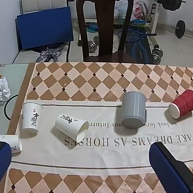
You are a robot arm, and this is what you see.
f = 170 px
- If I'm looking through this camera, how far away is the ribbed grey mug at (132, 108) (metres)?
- Approx. 0.493 m.
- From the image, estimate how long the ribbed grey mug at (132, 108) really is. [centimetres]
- Approx. 12.2 cm.
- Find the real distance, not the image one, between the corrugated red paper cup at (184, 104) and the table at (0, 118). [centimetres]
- Approx. 66.8 cm.
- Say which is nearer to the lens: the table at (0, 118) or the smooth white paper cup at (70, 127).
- The smooth white paper cup.
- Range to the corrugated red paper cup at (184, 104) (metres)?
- Approx. 0.506 m.
